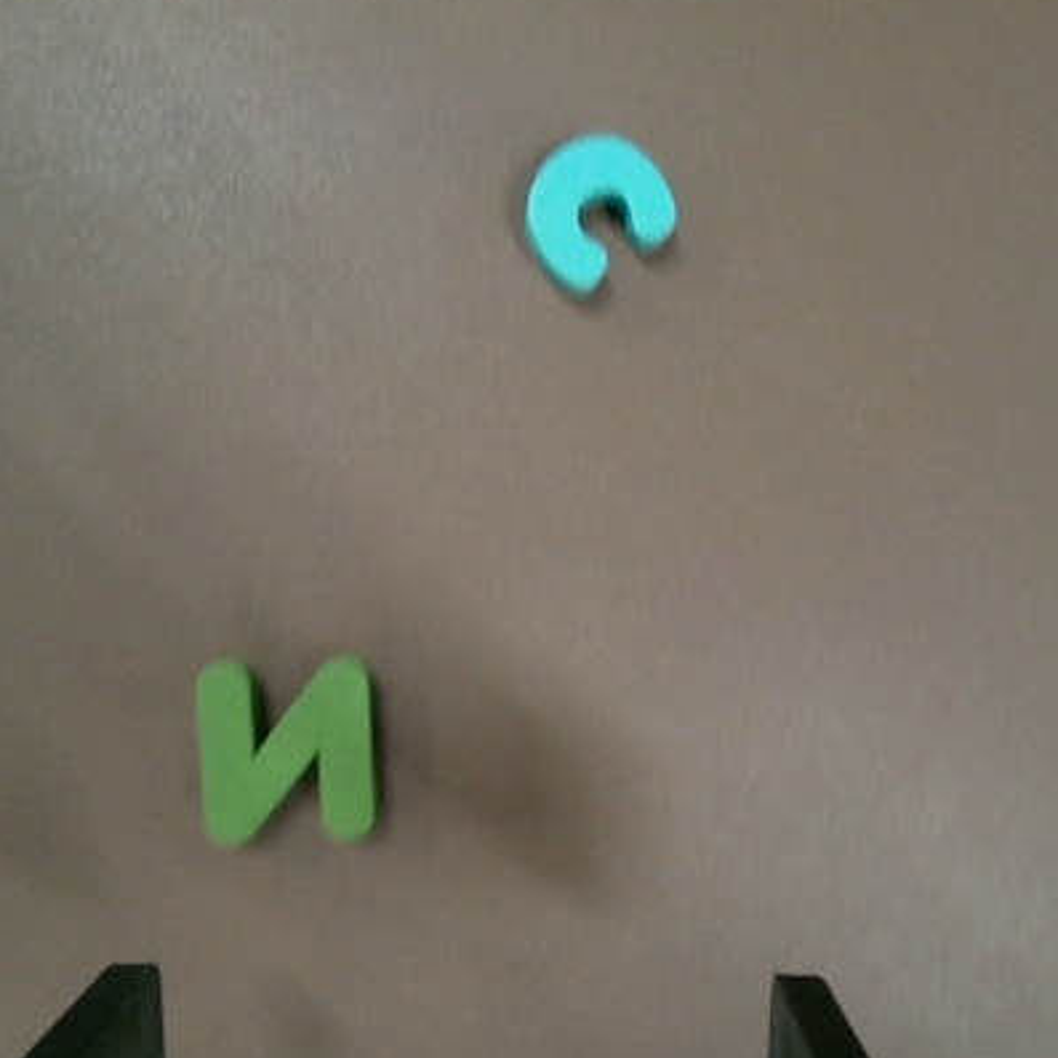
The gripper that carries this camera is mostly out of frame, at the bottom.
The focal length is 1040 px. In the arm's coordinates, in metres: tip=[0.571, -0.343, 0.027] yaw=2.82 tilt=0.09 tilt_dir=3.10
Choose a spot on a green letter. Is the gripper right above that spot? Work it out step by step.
Green letter: pixel (321, 728)
Going straight down, the gripper lands at: (465, 953)
Offset right in the picture ≈ -0.024 m
Offset up in the picture ≈ 0.045 m
Picture right, in the arm's axes = (cos(yaw), sin(yaw)) = (cos(2.82), sin(2.82)) = (-0.949, 0.316)
Picture up, in the arm's axes = (-sin(yaw), cos(yaw)) = (-0.316, -0.949)
Move = offset right × picture right + offset up × picture up = -0.024 × (-0.949, 0.316) + 0.045 × (-0.316, -0.949) = (0.009, -0.050) m
Target = tip + move = (0.571, -0.343) + (0.009, -0.050) = (0.580, -0.393) m
Distance to move = √(0.009² + (-0.050)²) = 0.051 m
Lined up (within 0.02 m)? 0.051 ≥ 0.02, so no
